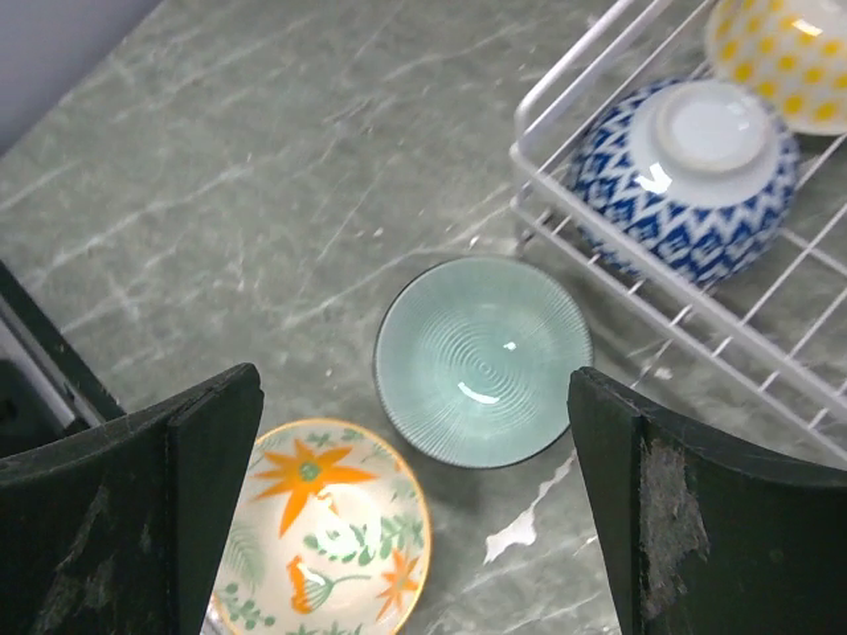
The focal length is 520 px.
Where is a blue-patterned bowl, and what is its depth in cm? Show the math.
Location: (686, 164)
Edge pixels: (613, 107), (777, 230)
Size in the image = √((777 − 613)² + (230 − 107)²) = 205 px
Real size ≈ 10.1 cm
Depth = focal length × real size ÷ size in the image = 520 × 10.1 ÷ 205 = 25.6 cm
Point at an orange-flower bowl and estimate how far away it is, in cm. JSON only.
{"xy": [327, 552], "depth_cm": 30.4}
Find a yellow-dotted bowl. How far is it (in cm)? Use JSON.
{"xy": [777, 46], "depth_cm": 26.9}
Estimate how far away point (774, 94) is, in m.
0.28
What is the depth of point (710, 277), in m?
0.27
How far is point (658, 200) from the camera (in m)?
0.24
